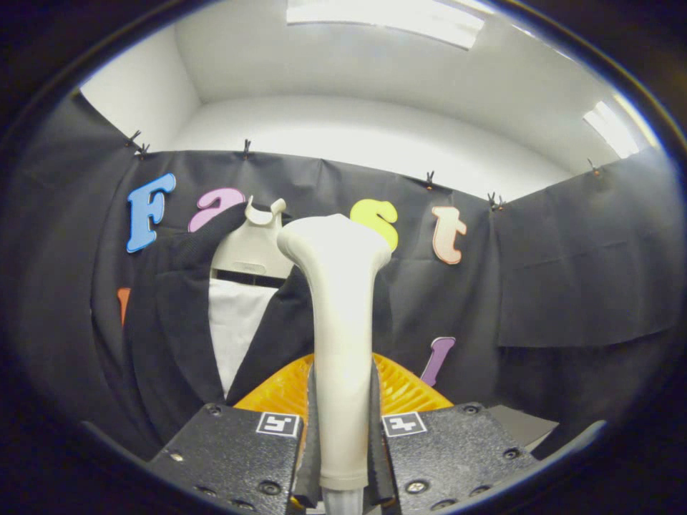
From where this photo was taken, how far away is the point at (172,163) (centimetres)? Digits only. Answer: 71.7
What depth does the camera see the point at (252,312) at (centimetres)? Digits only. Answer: 26.7
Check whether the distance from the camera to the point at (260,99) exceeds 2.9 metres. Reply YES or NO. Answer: NO.
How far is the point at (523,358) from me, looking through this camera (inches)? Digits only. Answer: 27.0
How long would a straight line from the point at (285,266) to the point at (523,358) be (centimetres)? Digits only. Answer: 104.6
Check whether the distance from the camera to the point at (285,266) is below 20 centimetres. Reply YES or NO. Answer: NO.
